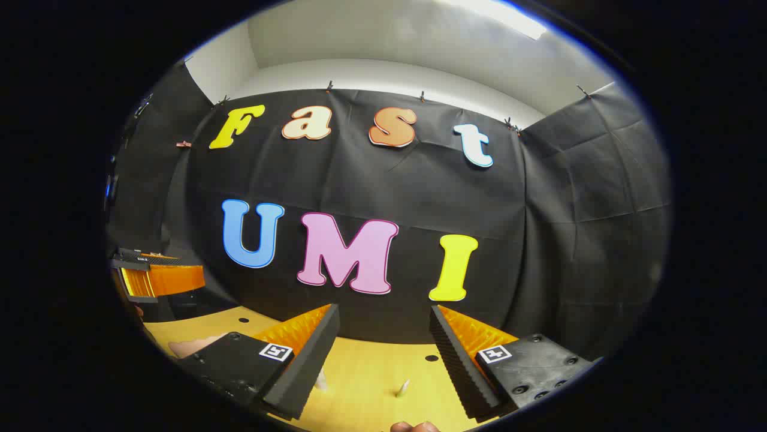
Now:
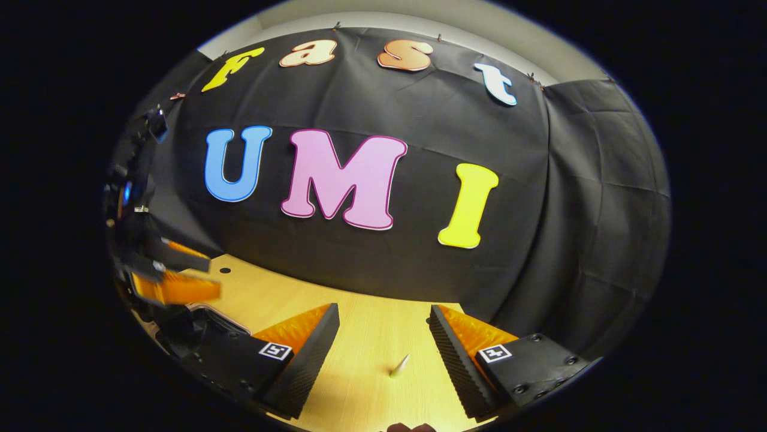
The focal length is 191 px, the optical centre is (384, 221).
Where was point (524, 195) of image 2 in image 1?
[503, 249]
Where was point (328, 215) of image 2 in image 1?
[337, 284]
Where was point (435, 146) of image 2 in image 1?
[421, 224]
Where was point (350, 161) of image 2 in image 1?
[353, 242]
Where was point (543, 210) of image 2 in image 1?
[523, 257]
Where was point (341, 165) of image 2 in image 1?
[346, 246]
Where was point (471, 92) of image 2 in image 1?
[451, 161]
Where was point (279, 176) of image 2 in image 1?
[293, 251]
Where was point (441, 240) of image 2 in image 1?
[432, 297]
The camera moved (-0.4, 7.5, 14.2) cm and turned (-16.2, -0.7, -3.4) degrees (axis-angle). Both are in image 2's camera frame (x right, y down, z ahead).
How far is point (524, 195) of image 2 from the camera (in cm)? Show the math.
Same point in image 1: (503, 249)
Lens distortion: too large to triangulate
Estimated depth ~ 56.6 cm
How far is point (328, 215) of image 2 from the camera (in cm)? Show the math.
Same point in image 1: (337, 284)
Lens distortion: too large to triangulate
Estimated depth ~ 54.6 cm
